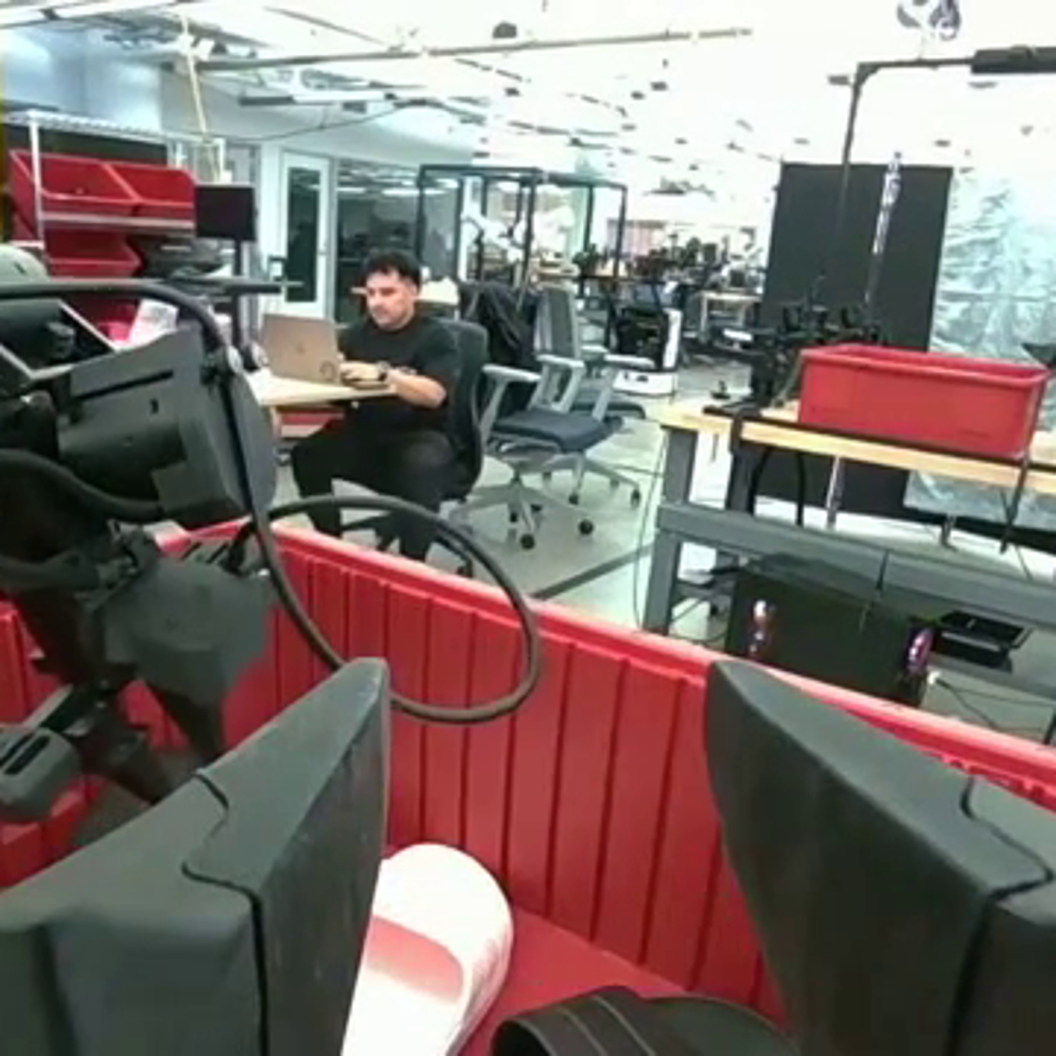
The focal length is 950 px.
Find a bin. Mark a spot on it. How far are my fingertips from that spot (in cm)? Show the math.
Where the fingertips would meet: at (545, 694), depth ≈ 10.9 cm
Bin: at (954, 406), depth ≈ 239.7 cm
Ahead = object depth − fingertip depth = 239.7 − 10.9 = 228.8 cm
Right of the fingertips ≈ 126.9 cm
Down from the fingertips ≈ -34.3 cm
Straight-line distance = √(ahead² + right² + down²) = √(228.8² + 126.9² + (-34.3)²) = 263.9 cm
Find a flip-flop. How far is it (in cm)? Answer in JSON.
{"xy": [438, 940], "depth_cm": 48.0}
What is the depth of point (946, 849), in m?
0.062
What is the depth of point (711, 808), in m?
0.491
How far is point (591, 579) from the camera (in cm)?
381.5
